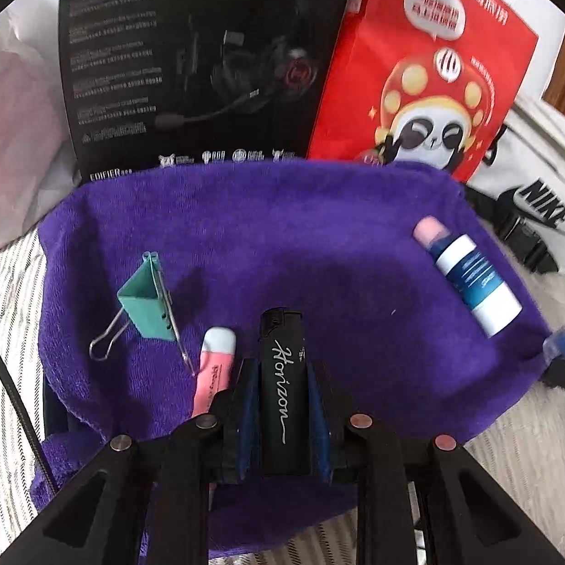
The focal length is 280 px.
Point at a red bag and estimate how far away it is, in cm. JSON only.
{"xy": [383, 91], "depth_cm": 17.6}
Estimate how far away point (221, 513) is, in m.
0.096
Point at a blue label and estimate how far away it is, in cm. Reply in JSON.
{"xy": [475, 278], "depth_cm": 17.0}
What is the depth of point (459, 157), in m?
0.251
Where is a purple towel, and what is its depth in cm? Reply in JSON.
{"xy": [246, 240], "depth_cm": 18.4}
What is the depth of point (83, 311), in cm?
11.6
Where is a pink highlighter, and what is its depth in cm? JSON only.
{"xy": [219, 342], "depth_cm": 13.1}
